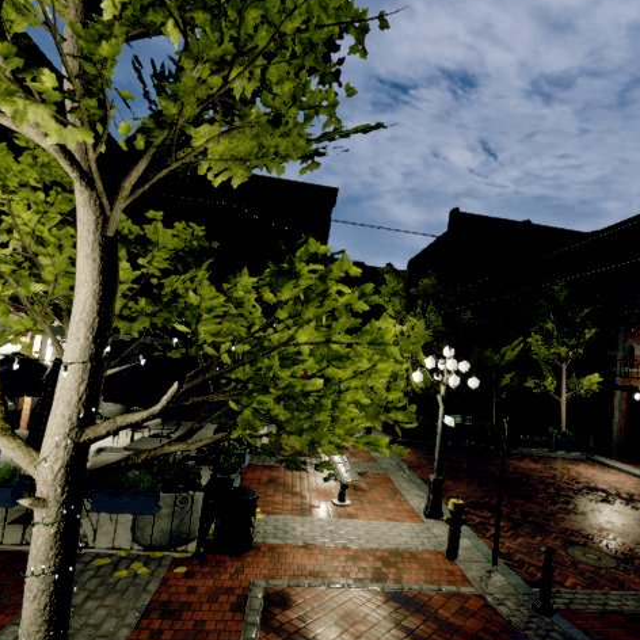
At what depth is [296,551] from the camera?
7100mm

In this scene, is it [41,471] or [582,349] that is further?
[582,349]

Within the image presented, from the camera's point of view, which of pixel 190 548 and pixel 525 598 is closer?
pixel 525 598

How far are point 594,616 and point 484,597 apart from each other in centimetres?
165

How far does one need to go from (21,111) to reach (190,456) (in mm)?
9614

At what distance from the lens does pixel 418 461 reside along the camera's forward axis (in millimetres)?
15010

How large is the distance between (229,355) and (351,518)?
7.11 metres

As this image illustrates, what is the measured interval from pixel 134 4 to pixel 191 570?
6565mm

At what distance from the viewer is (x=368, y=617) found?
537cm

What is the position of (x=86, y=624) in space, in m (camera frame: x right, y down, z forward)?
(-2.53, 3.34, 4.94)

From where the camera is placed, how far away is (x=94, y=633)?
4.79 m

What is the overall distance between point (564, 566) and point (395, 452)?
6.84 metres

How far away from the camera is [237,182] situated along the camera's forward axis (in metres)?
3.47

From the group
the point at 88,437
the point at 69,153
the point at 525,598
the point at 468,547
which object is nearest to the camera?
the point at 69,153

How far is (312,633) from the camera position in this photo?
4989 mm

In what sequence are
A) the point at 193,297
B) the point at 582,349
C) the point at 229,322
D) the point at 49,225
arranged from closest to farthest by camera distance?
the point at 193,297
the point at 229,322
the point at 49,225
the point at 582,349

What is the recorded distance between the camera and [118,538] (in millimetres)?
7060

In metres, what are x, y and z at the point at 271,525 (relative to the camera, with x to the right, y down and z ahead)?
(-0.85, 3.79, 8.03)

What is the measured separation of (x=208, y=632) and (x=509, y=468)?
13.3 metres

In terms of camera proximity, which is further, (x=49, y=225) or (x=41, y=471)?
(x=49, y=225)

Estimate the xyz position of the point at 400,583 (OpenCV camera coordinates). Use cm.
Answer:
(121, 391, 627)

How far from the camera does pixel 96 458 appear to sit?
11449 mm

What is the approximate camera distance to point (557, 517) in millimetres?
10194
